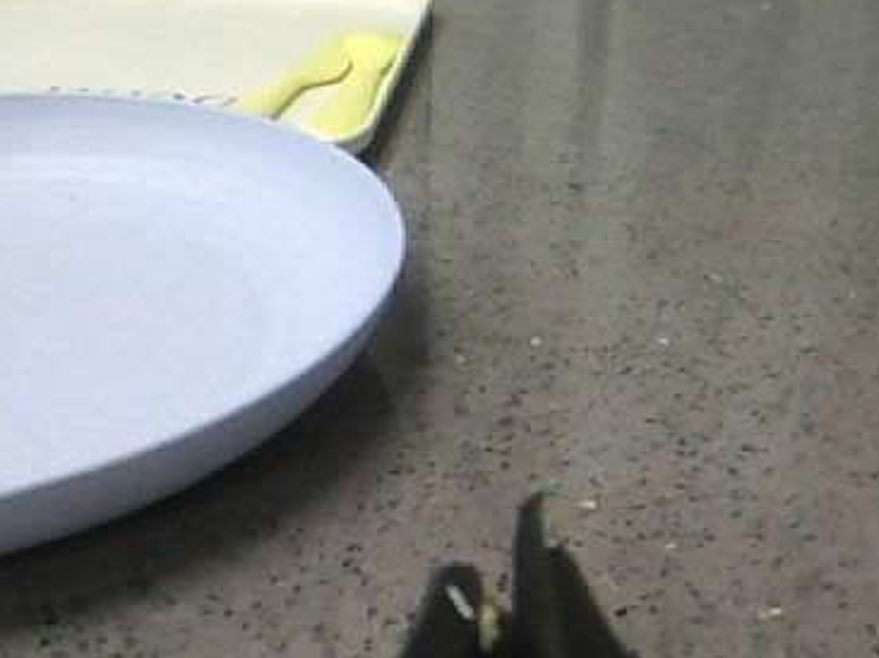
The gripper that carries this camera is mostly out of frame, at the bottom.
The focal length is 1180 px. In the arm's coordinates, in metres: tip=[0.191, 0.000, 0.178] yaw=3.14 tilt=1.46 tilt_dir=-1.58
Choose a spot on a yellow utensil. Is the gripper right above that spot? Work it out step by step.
Yellow utensil: pixel (320, 73)
Where the gripper would land: below the picture
Gap right in the picture ≈ -0.073 m
Gap up in the picture ≈ 0.403 m
Picture right, in the arm's axes = (cos(yaw), sin(yaw)) = (cos(3.14), sin(3.14)) = (-1.000, 0.002)
Picture up, in the arm's axes = (-sin(yaw), cos(yaw)) = (-0.002, -1.000)
Move = gap right × picture right + gap up × picture up = -0.073 × (-1.000, 0.002) + 0.403 × (-0.002, -1.000) = (0.072, -0.403) m
New position = tip + move = (0.191, 0.000) + (0.072, -0.403) = (0.263, -0.403) m
Distance to move = √(0.072² + (-0.403)²) = 0.409 m
Lined up (within 0.02 m)? 0.409 ≥ 0.02, so no
